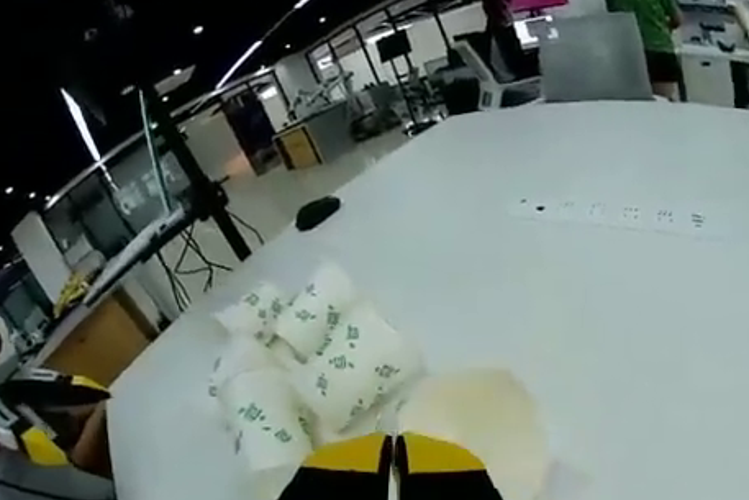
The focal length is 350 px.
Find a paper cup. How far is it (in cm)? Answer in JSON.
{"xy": [317, 309], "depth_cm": 31.0}
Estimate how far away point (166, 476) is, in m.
0.247
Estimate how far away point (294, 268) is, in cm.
52.3
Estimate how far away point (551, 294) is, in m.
0.285
